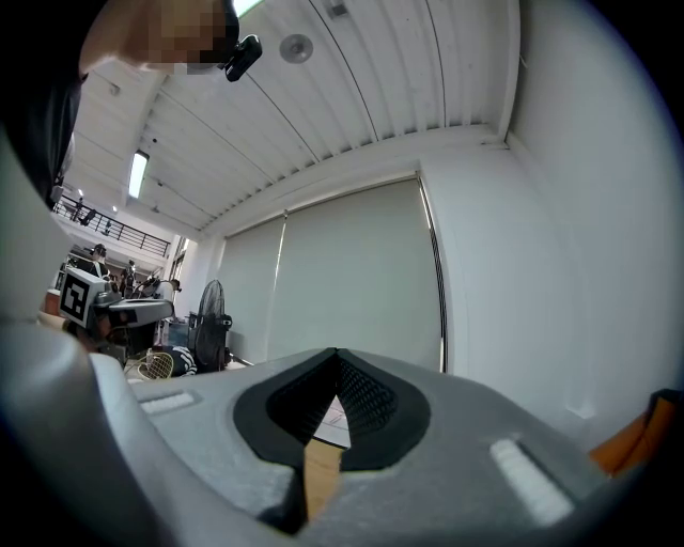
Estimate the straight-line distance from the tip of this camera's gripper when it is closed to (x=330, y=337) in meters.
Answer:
1.304

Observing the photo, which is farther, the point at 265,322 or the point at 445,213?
the point at 265,322

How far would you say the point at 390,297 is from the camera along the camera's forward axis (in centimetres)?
120.4

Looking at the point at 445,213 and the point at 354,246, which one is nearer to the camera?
the point at 445,213

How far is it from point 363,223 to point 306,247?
2.114 ft

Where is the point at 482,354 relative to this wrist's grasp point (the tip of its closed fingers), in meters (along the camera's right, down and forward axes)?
(0.837, 0.420, 0.601)

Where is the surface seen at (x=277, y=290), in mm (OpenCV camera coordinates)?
(-702, 176, 1686)

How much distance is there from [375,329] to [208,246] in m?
3.284

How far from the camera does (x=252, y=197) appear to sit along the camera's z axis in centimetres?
209.9

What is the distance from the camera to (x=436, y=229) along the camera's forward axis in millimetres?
1069

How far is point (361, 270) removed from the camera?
1.350 meters

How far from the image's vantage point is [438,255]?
110.8 cm

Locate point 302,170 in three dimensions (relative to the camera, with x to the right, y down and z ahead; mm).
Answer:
(-474, -1275, 1751)

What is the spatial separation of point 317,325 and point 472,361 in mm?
1191

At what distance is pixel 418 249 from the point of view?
1.199 meters

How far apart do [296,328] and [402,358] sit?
3.192 ft

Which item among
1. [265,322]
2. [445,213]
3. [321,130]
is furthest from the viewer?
[265,322]

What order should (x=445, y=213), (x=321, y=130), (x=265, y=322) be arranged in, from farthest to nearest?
(x=265, y=322)
(x=321, y=130)
(x=445, y=213)

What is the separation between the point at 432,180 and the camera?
107.7 centimetres

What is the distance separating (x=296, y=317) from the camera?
4.922 feet

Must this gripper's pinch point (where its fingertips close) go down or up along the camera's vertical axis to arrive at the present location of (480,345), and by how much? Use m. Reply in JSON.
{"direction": "down", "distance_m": 0.370}

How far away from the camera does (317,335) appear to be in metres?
1.362

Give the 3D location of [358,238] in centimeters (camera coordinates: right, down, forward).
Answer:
(15.4, -32.0, 143.5)

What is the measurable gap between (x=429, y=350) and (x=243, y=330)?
6.678 feet

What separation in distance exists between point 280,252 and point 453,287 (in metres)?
1.721

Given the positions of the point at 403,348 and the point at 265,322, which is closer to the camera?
the point at 403,348

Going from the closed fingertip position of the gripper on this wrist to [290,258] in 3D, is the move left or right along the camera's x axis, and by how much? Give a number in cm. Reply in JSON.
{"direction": "left", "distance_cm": 55.9}
